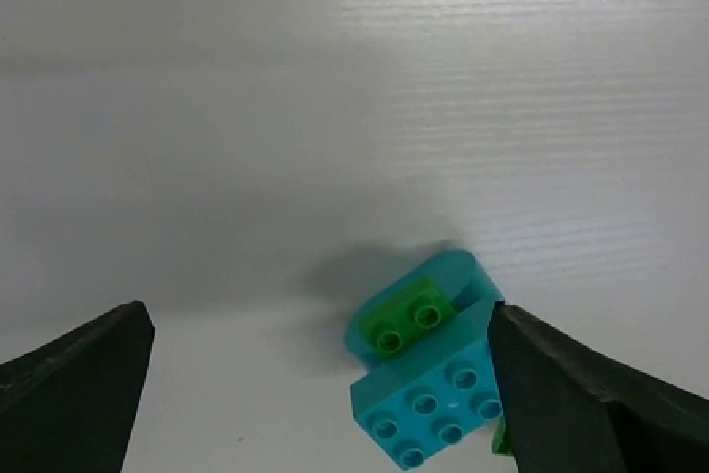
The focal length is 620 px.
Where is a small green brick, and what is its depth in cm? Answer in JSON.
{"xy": [420, 309], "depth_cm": 21.2}
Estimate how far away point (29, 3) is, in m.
0.212
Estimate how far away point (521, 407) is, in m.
0.124
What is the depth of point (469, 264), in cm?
23.9
